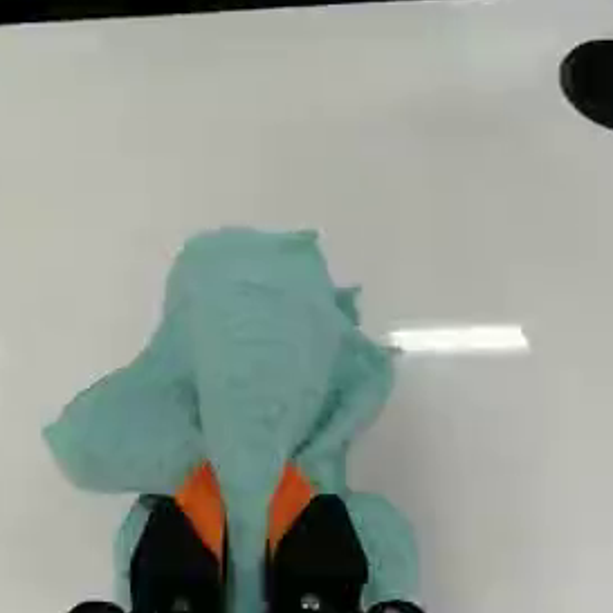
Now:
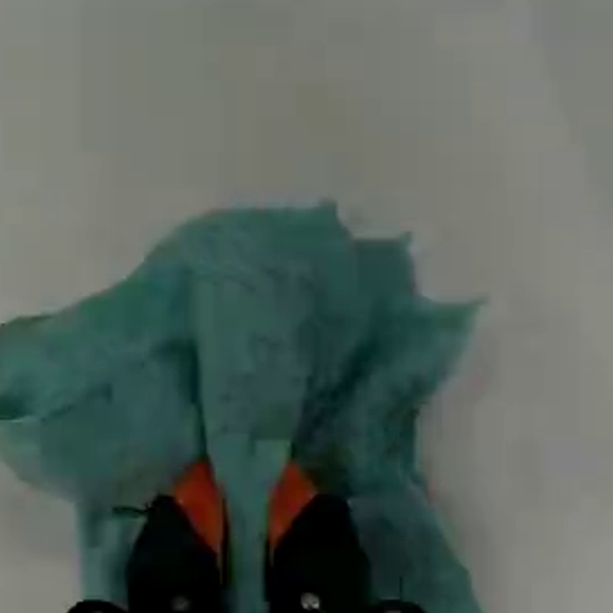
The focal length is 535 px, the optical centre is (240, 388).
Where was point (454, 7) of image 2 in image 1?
out of view
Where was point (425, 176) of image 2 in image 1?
[587, 261]
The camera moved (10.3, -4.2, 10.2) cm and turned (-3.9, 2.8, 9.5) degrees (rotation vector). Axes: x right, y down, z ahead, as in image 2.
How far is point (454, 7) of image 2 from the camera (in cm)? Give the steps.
Match in image 1: out of view, so can't triangulate
Estimated depth: about 26.7 cm
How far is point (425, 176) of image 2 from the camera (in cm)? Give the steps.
Match in image 1: (587, 261)
Lens distortion: small
Corrected for the turn = (587, 261) rotated by (3.9, -2.8, -9.5) degrees = (530, 173)
Parallax in x = 530 - 425 = 105 px
Pixels from centre = 530 - 240 = 290 px
Depth = (focal length * move right - pixels from centre * move ahead) / parallax = (535 * 10.3 - 290 * 10.2) / 105 = (5510.5 - 2958) / 105 = 2552.5 / 105 = 24.3 cm
